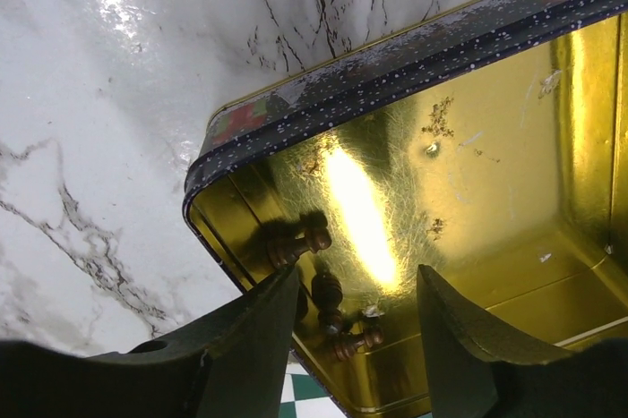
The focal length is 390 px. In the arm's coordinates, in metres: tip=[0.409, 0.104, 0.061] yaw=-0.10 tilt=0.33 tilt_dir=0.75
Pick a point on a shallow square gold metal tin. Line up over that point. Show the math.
Shallow square gold metal tin: pixel (515, 178)
Spot straight below the gripper: (339, 215)
Gap right in the picture ≈ 0.086 m
Gap up in the picture ≈ 0.010 m
Picture right, in the arm's axes = (cos(yaw), sin(yaw)) = (cos(-0.10), sin(-0.10)) = (0.995, -0.100)
Picture up, in the arm's axes = (-sin(yaw), cos(yaw)) = (0.100, 0.995)
Move = gap right · picture right + gap up · picture up = 0.086 · (0.995, -0.100) + 0.010 · (0.100, 0.995) = (0.087, 0.001) m
Target = tip + move = (0.409, 0.104) + (0.087, 0.001) = (0.496, 0.105) m
Distance to move = √(0.087² + 0.001²) = 0.087 m
Already lined up (within 0.02 m)? 0.087 ≥ 0.02, so no
